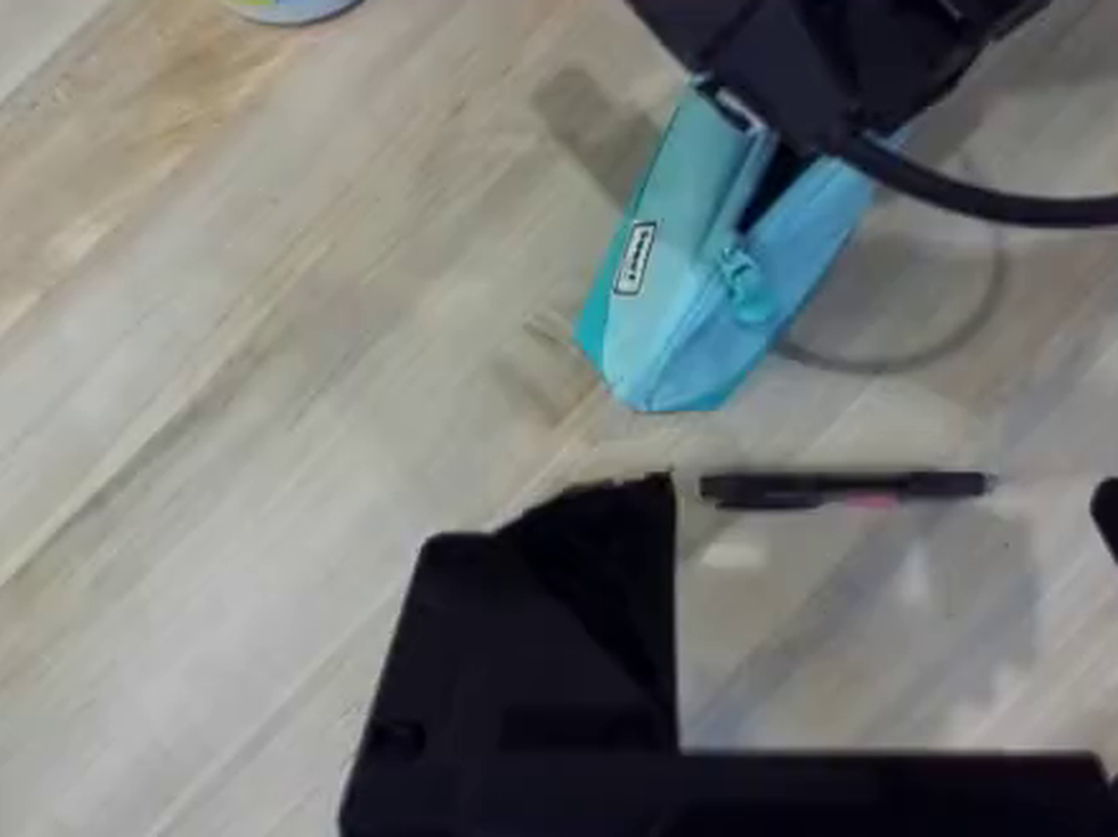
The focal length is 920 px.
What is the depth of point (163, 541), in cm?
43.5
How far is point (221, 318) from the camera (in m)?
0.446
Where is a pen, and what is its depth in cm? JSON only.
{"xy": [840, 493], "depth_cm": 41.8}
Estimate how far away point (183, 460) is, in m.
0.439
